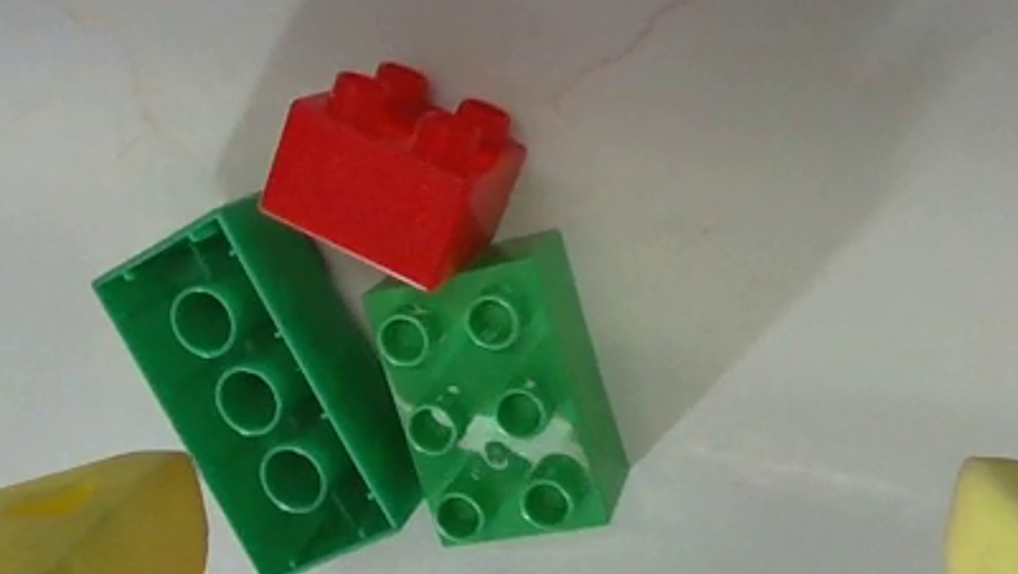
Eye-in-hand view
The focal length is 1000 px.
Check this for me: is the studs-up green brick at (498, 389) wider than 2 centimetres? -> Yes.
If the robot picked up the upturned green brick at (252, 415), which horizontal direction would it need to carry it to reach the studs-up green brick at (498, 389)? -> Right.
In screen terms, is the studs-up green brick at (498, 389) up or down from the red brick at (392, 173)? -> Down.
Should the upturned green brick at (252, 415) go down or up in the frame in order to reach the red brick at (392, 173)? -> Up.
